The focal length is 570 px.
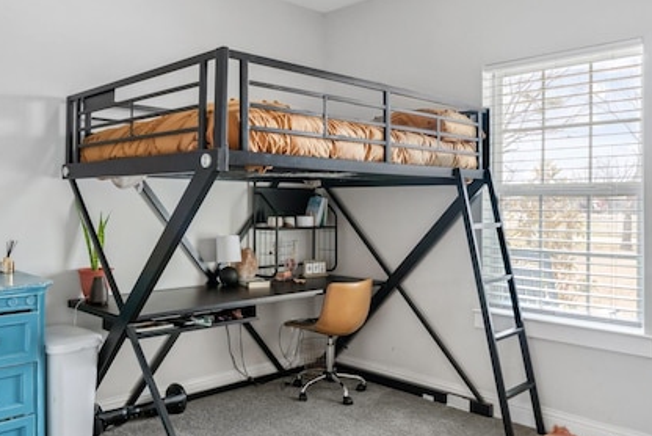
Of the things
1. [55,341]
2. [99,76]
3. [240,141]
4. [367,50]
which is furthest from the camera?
[367,50]

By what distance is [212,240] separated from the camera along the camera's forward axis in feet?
12.3

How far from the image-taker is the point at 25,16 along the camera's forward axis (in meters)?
2.88

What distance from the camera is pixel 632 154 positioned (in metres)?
3.03

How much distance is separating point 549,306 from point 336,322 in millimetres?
1239

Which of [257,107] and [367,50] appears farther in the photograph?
[367,50]

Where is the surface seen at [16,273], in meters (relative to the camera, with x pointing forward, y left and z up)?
(2.77, 1.54, -0.28)

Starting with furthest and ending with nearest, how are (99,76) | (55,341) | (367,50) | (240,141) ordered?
(367,50) > (99,76) > (55,341) > (240,141)

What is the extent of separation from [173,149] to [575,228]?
2236 mm

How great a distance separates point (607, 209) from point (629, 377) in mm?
861

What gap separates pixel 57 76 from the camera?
3.01m

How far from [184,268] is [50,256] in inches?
32.9

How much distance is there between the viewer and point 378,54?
4107 millimetres

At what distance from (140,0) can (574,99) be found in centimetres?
257

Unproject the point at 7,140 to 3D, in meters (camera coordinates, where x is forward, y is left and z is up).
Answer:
(2.84, 1.64, 0.40)

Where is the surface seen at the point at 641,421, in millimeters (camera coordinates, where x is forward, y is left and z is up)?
(2991, -1572, -1013)

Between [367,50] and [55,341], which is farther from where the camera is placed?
[367,50]

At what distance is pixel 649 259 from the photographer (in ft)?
9.67

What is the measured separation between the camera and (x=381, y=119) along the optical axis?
3.65 meters

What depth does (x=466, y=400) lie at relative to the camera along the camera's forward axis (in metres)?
3.62

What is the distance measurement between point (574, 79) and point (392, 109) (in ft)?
3.81

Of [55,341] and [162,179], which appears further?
[162,179]

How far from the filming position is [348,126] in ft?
8.67
